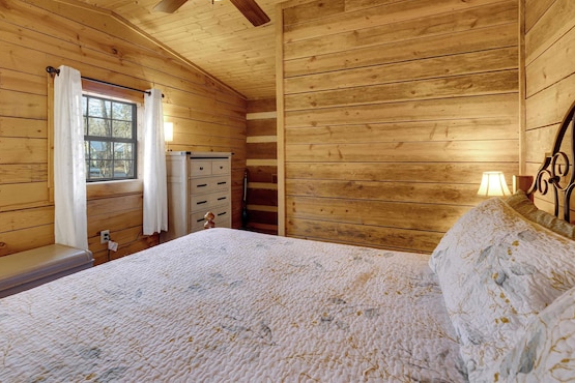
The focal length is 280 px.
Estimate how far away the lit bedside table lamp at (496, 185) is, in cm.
195.0
